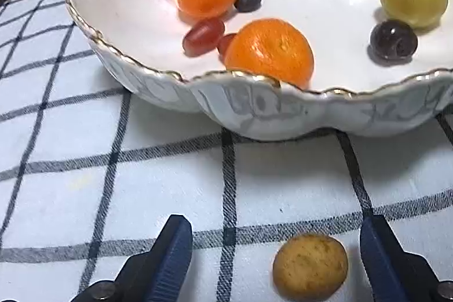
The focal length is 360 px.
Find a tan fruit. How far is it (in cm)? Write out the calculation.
Location: (310, 267)
Edge pixels: (271, 268), (349, 268)
Span in the image = 349 - 271 = 78 px
Actual span: about 2.7 cm
Depth = focal length * actual span / span in the image = 360 * 2.7 / 78 = 12.5 cm
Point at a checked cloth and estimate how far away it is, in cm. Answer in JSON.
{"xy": [48, 200], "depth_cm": 15.4}
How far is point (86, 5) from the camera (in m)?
0.170
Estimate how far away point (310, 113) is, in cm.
12.0
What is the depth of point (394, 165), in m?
0.167
